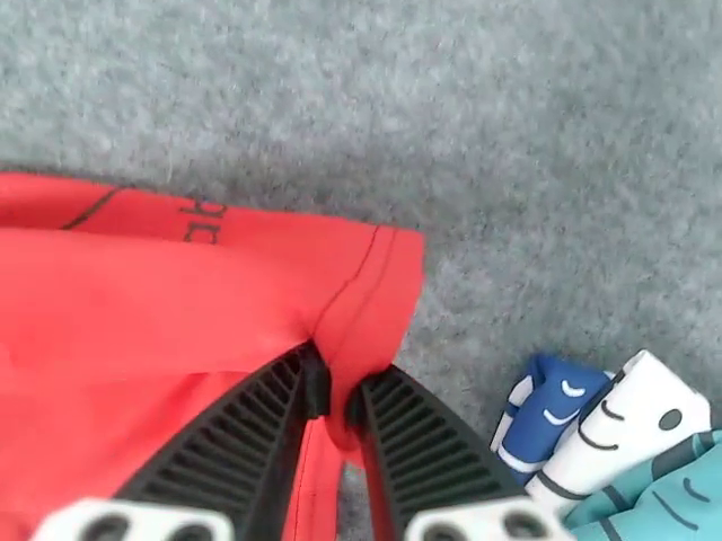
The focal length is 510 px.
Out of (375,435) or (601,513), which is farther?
(601,513)

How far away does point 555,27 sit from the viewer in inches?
8.46

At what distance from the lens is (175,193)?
0.205 meters

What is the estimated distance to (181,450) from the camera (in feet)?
0.285

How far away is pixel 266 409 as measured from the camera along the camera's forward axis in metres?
0.103

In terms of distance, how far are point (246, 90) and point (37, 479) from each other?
0.165 meters

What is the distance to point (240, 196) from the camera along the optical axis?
0.209m

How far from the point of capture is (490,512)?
0.074 metres

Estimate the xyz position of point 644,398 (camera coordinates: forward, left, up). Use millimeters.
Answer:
(202, -108, -50)

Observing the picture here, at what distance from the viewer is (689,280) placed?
238 millimetres

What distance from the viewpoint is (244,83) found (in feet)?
0.666

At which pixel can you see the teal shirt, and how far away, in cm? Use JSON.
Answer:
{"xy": [654, 500], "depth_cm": 19.4}

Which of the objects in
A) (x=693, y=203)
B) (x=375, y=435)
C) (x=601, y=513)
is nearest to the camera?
(x=375, y=435)

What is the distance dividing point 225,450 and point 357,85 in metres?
0.161

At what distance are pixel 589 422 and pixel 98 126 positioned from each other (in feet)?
0.747

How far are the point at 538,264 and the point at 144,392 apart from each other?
0.554 feet

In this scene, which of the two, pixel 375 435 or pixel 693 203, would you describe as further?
pixel 693 203

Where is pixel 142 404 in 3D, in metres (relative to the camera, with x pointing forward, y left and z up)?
(0.184, 0.083, -0.048)
